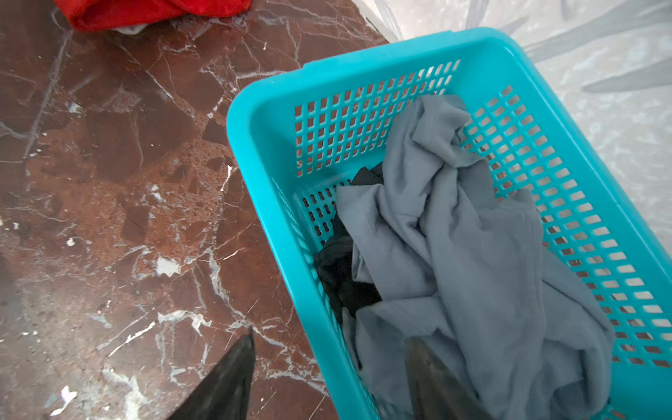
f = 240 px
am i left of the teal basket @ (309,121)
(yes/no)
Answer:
no
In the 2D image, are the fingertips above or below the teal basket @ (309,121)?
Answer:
below
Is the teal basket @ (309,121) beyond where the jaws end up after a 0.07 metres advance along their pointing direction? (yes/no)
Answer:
yes
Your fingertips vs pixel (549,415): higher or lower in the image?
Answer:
higher
